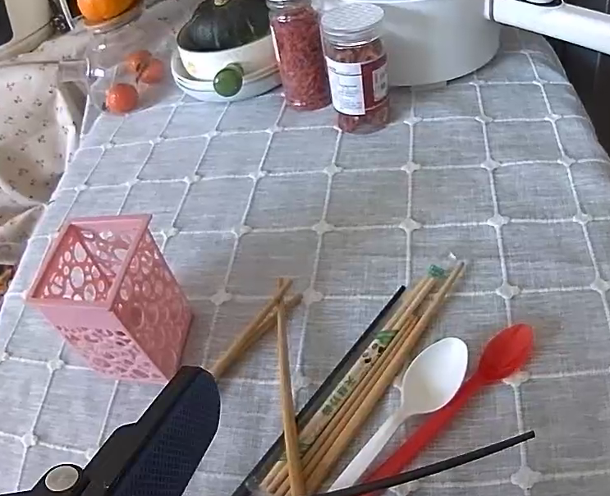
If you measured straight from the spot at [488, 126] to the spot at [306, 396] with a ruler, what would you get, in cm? Around 31.5 cm, point to point.
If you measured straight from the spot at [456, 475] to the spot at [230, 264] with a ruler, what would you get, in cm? Around 24.3 cm, point to point.
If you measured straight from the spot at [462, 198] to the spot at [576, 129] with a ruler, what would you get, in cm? Around 15.1 cm, point to point.
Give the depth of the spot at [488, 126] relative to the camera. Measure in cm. Close to 46.6 cm.
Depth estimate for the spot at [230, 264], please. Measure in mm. Roughly 419 mm.
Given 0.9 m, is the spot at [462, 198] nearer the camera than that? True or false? True
